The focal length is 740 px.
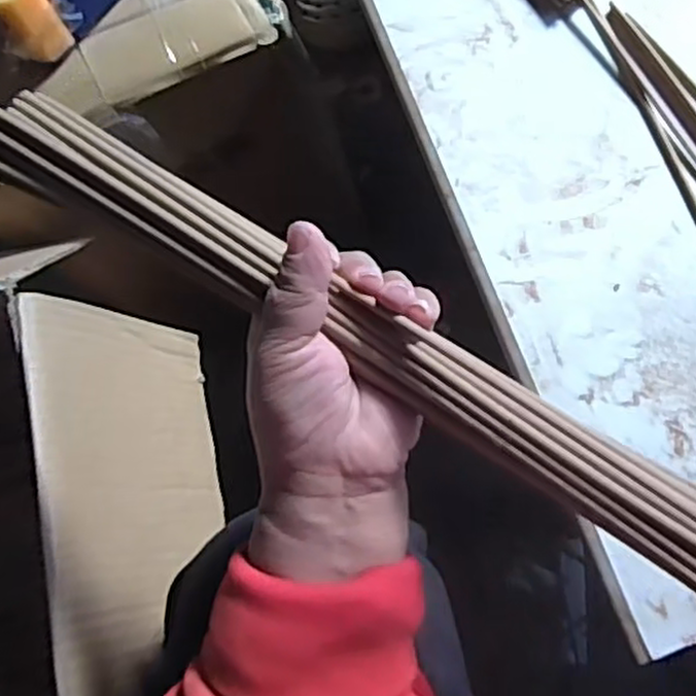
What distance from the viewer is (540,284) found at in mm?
415

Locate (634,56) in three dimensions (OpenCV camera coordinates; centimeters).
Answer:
(19.1, -19.4, 43.9)

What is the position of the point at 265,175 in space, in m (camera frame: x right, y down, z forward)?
(-0.068, -0.159, 0.665)

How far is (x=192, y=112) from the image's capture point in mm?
589

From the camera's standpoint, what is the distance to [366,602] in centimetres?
30.8

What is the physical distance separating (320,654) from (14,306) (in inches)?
11.91

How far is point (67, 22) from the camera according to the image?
0.54 meters

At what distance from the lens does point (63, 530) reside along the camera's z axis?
0.45 meters

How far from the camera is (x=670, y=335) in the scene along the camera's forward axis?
1.290 feet

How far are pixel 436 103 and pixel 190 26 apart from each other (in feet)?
0.69

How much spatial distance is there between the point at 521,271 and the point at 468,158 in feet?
0.28

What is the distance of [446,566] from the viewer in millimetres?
803

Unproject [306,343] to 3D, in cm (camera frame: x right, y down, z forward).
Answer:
(-1.3, -0.5, 29.8)

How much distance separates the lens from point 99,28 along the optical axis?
1.828 feet

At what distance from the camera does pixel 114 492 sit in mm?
491

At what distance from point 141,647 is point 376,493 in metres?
0.22

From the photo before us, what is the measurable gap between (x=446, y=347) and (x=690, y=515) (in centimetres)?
11.7

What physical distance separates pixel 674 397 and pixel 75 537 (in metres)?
0.33
